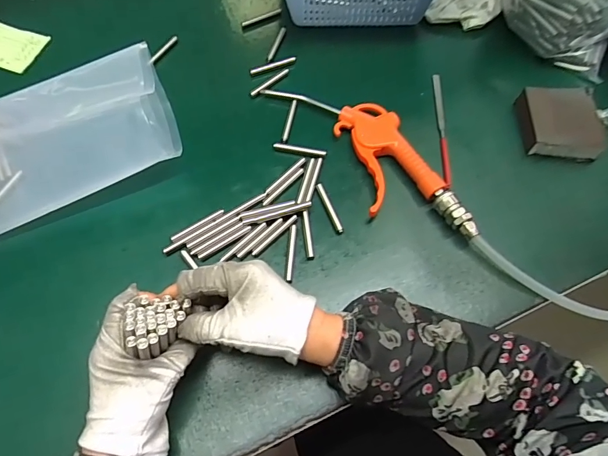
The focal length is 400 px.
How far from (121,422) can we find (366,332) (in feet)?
0.610

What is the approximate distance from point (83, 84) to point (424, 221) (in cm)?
41.4

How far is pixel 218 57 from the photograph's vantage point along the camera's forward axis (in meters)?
0.517

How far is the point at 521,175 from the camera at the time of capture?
1.472 feet

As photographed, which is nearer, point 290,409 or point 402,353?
point 402,353

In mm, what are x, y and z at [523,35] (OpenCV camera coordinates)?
(269, -236, 504)

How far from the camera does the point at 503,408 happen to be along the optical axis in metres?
0.285

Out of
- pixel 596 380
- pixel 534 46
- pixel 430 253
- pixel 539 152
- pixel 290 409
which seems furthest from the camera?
pixel 534 46

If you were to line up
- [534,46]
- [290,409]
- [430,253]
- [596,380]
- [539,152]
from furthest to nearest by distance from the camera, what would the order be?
[534,46], [539,152], [430,253], [290,409], [596,380]

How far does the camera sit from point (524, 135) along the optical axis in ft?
1.483

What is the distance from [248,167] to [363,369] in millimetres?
253

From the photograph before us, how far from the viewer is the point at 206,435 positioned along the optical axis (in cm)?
32.7

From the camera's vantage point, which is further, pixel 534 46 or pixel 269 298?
pixel 534 46

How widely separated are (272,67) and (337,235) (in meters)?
0.240

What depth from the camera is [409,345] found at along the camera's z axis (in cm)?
29.6

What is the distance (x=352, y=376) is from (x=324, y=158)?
237mm

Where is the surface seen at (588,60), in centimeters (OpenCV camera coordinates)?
(33.4, -19.7, 48.5)

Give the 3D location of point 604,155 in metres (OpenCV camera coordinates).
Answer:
(0.318, -0.077, 0.437)

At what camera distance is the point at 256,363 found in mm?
353

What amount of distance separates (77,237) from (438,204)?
0.360m

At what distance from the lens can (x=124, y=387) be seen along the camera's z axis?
0.286 metres

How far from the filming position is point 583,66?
1.602 feet

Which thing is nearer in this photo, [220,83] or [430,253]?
[430,253]
